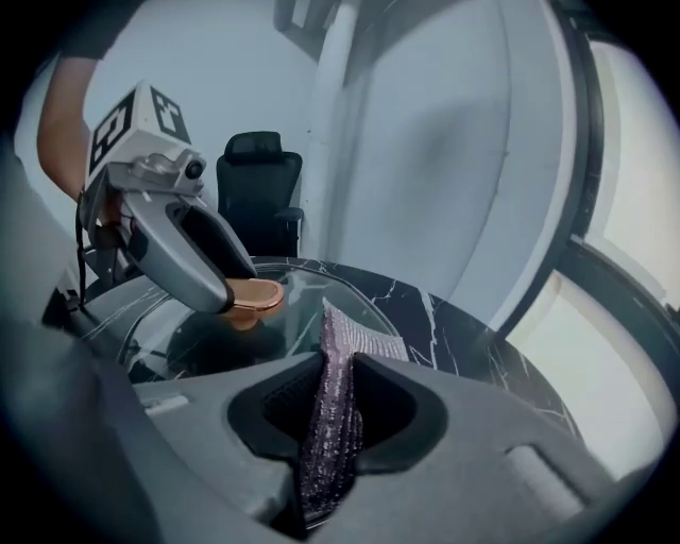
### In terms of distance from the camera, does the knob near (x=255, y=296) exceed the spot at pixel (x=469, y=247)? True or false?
false

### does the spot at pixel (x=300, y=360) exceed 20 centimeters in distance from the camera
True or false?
false

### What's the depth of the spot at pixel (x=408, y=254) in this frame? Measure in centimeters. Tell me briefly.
The spot at pixel (x=408, y=254) sits 42 centimeters from the camera.

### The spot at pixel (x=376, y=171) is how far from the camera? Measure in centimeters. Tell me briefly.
The spot at pixel (x=376, y=171) sits 53 centimeters from the camera.

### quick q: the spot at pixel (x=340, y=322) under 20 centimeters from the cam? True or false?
true

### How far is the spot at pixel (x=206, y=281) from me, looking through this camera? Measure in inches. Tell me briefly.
The range from the camera to the spot at pixel (x=206, y=281) is 3 inches.

